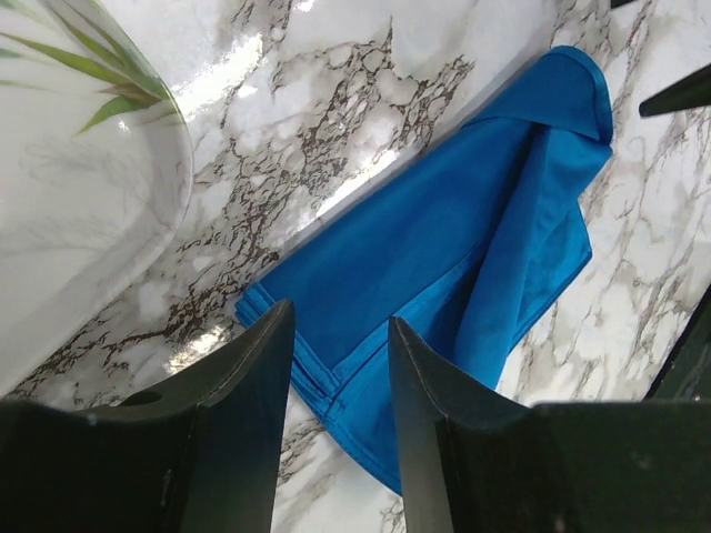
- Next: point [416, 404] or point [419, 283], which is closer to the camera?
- Between point [416, 404] and point [419, 283], the one closer to the camera is point [416, 404].
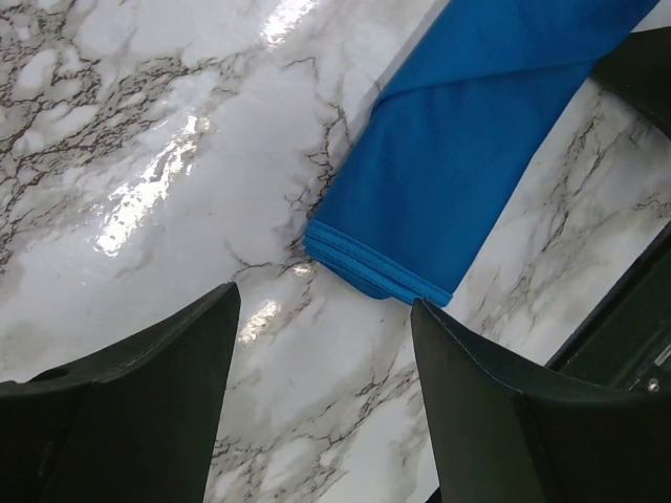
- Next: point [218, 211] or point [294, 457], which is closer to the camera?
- Between point [218, 211] and point [294, 457], the one closer to the camera is point [218, 211].
